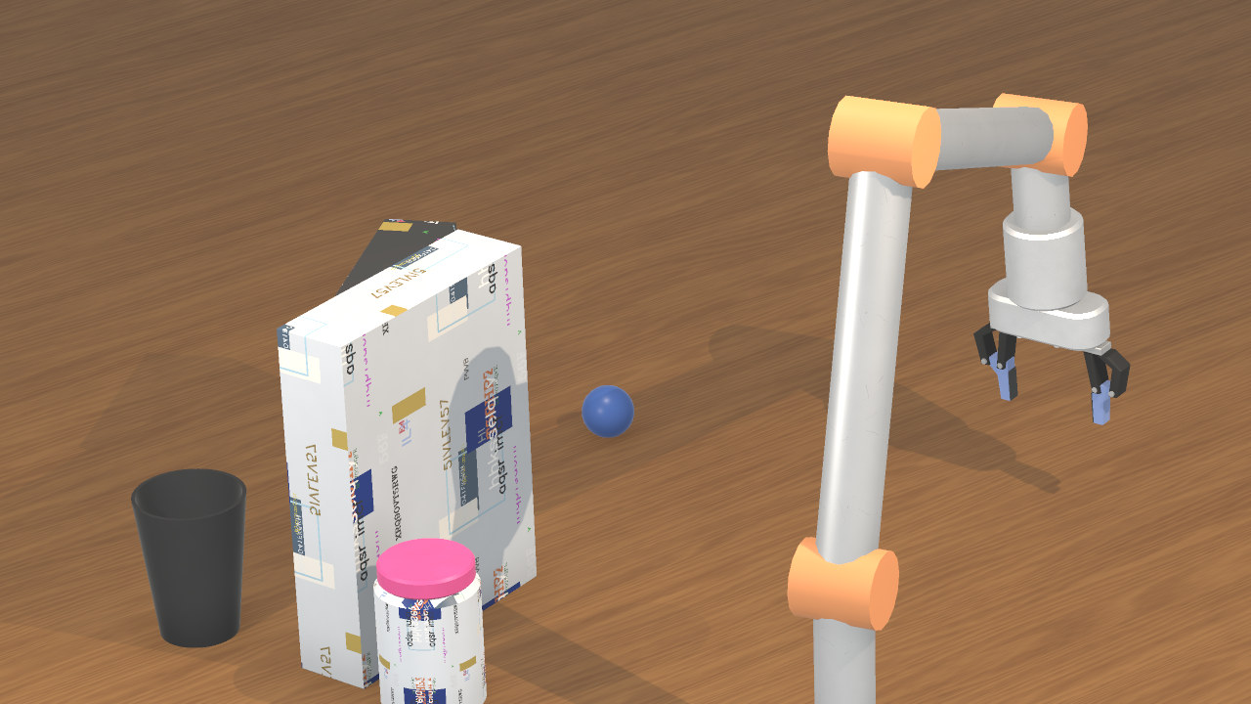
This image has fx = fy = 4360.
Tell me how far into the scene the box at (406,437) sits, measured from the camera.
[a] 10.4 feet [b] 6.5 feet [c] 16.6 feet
a
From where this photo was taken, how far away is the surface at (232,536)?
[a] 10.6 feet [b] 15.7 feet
a
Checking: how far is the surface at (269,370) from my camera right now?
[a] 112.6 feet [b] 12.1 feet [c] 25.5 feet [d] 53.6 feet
b
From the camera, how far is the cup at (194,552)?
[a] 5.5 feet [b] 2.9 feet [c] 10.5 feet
c
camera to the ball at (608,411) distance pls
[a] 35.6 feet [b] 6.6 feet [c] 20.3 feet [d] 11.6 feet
d
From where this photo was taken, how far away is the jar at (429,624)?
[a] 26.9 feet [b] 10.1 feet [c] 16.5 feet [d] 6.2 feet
b
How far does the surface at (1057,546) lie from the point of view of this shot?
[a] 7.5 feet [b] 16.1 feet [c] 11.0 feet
c
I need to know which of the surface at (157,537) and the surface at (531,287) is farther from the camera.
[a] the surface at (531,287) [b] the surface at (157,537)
a
